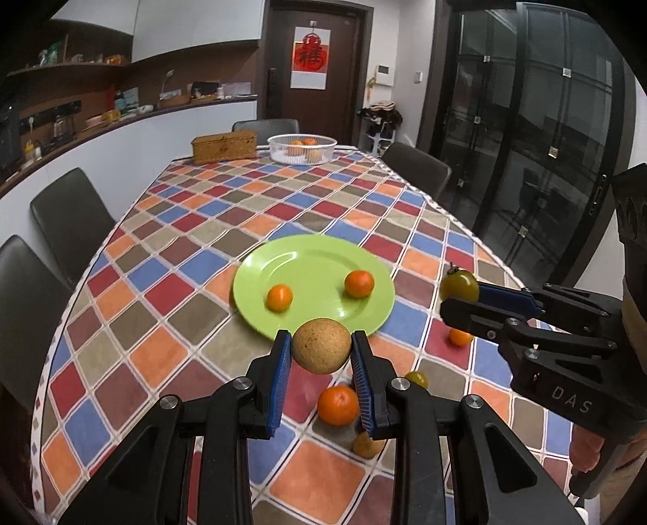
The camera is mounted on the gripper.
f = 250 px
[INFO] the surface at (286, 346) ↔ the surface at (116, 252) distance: 49.8 cm
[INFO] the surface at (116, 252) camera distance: 38.6 cm
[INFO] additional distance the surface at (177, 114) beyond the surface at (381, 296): 101.7 cm
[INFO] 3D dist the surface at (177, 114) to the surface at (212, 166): 118.6 cm
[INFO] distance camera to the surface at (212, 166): 79.3 cm
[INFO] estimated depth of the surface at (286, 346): 11.0 cm
